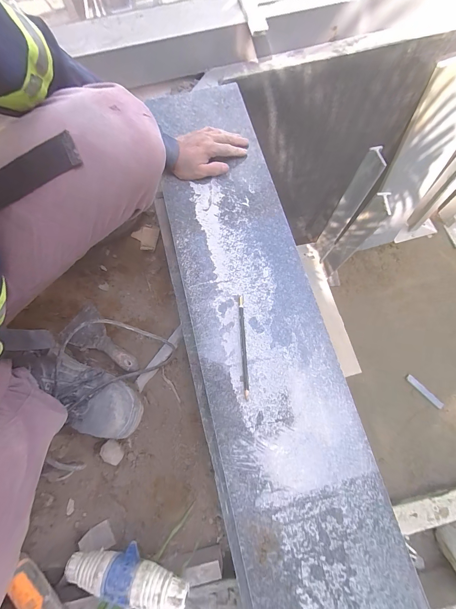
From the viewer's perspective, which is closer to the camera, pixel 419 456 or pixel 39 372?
pixel 39 372

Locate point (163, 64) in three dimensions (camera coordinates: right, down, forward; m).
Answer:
(-0.159, -0.593, 0.631)

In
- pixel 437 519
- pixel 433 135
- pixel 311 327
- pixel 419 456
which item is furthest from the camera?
pixel 419 456

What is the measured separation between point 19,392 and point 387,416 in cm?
147.7

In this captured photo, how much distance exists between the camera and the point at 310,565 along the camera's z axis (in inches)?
13.15

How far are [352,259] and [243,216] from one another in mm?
1433

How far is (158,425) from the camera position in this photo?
511 millimetres

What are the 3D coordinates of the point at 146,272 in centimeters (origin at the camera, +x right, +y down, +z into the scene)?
(-20.3, -7.8, 63.4)

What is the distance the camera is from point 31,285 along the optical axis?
34.7cm

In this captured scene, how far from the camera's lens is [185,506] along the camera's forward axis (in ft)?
1.483

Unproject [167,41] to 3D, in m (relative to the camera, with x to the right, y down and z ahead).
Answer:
(-0.138, -0.603, 0.584)

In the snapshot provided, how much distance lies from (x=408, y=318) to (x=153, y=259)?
5.244 feet

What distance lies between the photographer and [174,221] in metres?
0.484

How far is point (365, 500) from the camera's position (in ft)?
1.153

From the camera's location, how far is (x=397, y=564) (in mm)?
333

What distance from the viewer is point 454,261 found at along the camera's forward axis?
161.8 centimetres

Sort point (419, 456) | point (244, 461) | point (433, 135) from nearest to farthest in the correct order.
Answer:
point (244, 461) < point (433, 135) < point (419, 456)

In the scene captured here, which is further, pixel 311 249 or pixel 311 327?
pixel 311 249

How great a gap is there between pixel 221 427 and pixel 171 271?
0.294 m

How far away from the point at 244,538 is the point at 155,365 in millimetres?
311

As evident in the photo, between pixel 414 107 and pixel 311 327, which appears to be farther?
pixel 414 107

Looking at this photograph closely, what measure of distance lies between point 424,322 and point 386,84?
4.271ft

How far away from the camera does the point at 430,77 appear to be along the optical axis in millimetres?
786
